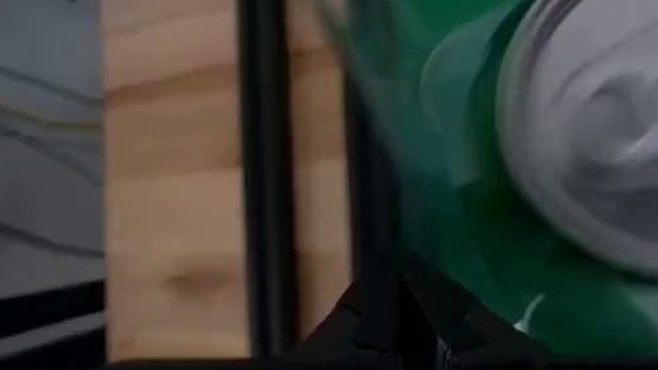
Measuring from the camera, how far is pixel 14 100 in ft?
4.627

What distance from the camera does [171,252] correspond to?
0.846ft

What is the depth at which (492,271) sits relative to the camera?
0.612ft

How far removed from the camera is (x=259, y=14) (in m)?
0.234

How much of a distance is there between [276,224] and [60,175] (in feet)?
4.436

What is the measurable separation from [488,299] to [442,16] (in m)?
0.135

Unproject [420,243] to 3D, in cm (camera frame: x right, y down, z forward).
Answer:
(4.4, 2.9, 20.1)

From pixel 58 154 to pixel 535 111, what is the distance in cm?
146.7

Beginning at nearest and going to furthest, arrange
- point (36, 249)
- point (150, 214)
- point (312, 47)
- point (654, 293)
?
point (654, 293) → point (312, 47) → point (150, 214) → point (36, 249)

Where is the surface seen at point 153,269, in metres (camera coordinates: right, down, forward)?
(-0.109, 0.053, 0.265)

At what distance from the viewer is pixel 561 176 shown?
173 mm

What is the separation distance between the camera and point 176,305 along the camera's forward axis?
0.256m

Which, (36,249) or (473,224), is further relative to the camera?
(36,249)

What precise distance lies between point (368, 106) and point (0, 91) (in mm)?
1670

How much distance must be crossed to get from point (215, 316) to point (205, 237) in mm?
46

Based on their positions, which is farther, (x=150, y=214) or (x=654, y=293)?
(x=150, y=214)

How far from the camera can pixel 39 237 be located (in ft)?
4.407

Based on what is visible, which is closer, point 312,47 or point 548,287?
point 548,287

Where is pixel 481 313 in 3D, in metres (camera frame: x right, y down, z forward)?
(0.025, 0.022, 0.068)

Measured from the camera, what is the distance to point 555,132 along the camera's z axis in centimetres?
17.4

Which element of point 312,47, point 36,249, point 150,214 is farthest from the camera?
point 36,249

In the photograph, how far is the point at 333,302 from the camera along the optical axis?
21.5 centimetres
